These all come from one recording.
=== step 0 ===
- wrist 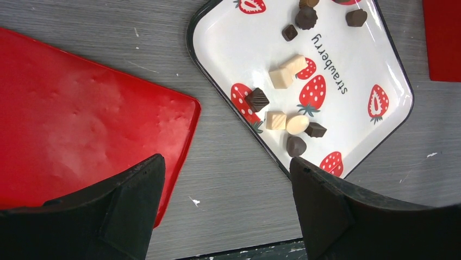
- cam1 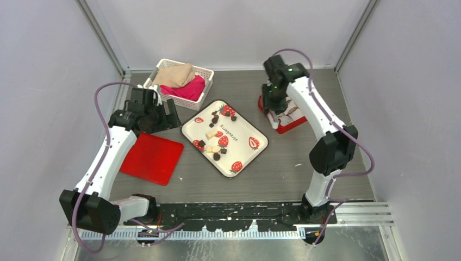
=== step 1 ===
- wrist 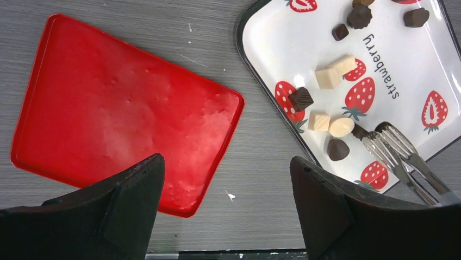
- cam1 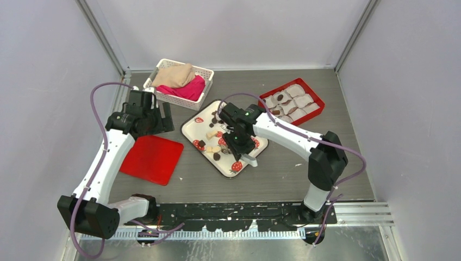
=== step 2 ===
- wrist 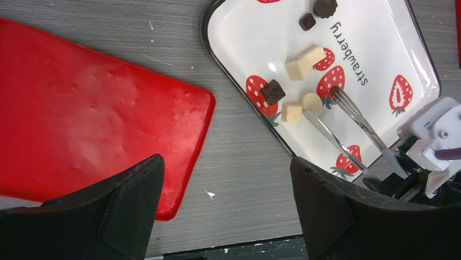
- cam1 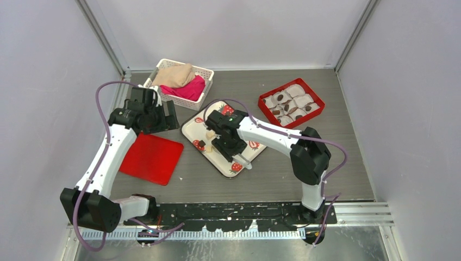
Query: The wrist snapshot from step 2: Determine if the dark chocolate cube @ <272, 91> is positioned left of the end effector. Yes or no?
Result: No.
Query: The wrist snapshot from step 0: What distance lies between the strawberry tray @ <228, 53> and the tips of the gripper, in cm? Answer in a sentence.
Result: The gap is 20.2 cm.
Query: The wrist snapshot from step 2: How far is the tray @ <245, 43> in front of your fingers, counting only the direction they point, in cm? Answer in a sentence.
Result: The tray @ <245, 43> is 20.0 cm ahead.
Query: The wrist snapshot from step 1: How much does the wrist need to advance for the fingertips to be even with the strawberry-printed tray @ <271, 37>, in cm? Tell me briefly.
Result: About 21.0 cm along the axis.
